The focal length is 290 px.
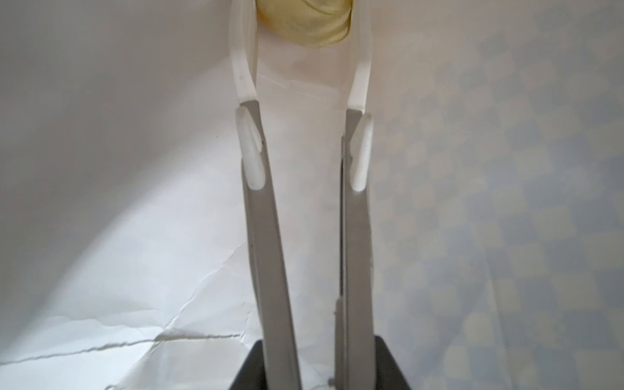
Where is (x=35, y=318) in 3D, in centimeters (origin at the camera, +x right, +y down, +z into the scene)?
(-14.7, 6.1, 15.3)

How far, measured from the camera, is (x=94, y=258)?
165 millimetres

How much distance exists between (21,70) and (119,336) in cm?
14.5

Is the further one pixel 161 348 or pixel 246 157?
pixel 161 348

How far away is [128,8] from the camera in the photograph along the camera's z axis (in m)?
0.159

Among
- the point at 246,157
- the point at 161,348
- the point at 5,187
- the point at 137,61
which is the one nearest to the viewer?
the point at 246,157

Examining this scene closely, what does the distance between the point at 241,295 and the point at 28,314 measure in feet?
0.398

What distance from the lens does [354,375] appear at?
7.5 cm

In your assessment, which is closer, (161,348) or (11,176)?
(11,176)

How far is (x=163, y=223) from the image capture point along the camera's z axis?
7.28 inches

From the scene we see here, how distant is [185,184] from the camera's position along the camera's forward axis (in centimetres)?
19.0

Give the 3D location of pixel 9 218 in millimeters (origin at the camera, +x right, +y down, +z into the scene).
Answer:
(-149, 11, 142)

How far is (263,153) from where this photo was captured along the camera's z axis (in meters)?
0.088

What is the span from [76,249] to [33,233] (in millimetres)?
20

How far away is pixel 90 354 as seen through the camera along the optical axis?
0.559ft

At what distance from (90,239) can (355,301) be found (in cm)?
16.0

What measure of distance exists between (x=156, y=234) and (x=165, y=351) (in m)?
0.078

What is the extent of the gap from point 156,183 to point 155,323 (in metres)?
0.087

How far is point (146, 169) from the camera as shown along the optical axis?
17.5 cm

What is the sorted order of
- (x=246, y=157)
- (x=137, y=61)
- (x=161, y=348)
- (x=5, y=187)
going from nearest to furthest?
(x=246, y=157) → (x=5, y=187) → (x=137, y=61) → (x=161, y=348)

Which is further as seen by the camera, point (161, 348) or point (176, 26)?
point (161, 348)

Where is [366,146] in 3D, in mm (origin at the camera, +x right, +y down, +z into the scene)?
(19, -15, 98)

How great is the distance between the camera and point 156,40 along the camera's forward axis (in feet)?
0.554
